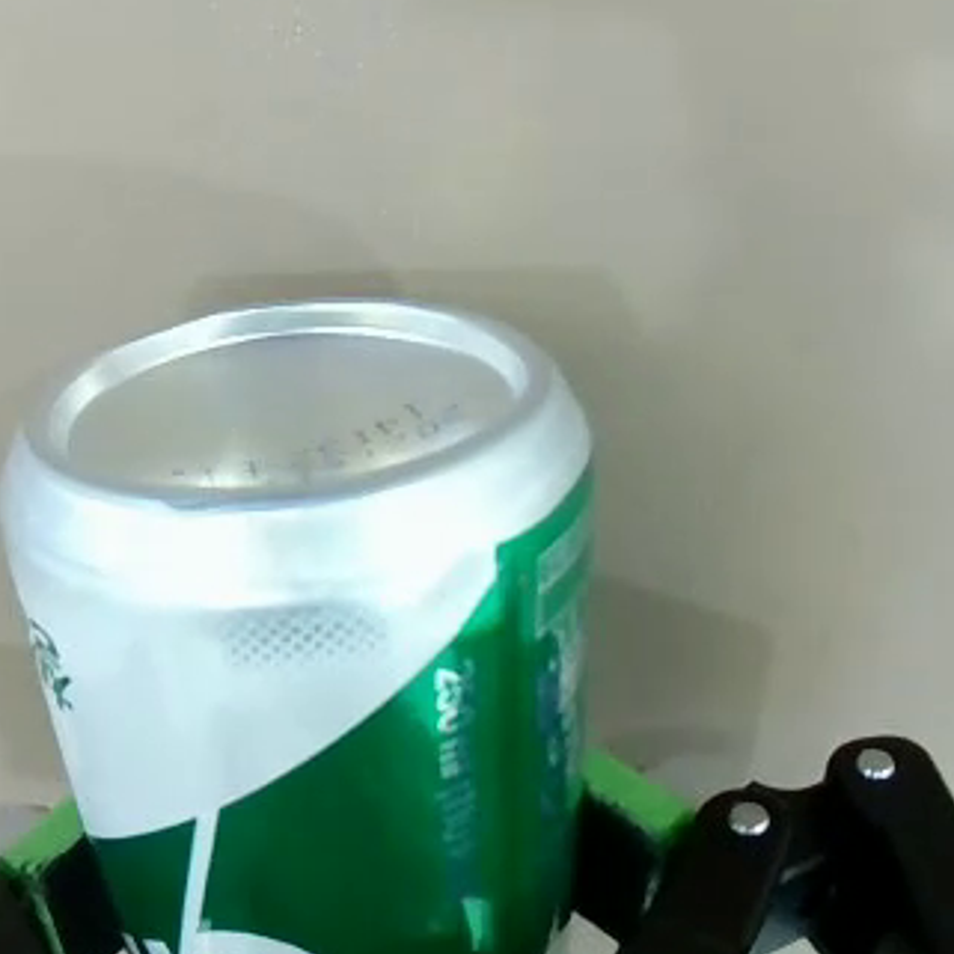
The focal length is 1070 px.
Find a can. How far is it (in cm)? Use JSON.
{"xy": [292, 521], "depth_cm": 7.9}
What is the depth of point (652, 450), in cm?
12.1
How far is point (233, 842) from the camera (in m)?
0.087
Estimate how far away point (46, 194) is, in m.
0.119
